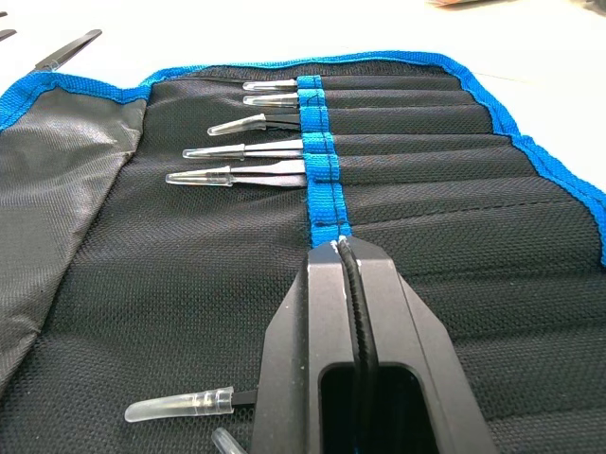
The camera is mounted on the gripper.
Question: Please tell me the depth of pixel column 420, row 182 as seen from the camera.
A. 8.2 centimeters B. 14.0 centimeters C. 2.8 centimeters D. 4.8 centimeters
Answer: B

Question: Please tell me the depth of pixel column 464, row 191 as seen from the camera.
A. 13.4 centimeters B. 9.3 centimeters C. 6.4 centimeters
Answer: A

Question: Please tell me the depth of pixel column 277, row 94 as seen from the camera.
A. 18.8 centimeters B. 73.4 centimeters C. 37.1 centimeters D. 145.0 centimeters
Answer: A

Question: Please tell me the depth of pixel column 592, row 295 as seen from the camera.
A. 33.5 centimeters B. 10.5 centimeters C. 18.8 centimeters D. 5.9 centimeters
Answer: B

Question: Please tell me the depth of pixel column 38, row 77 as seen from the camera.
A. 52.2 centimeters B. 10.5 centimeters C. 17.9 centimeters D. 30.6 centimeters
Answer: C

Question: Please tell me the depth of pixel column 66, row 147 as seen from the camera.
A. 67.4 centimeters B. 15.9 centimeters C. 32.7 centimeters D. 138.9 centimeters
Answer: B

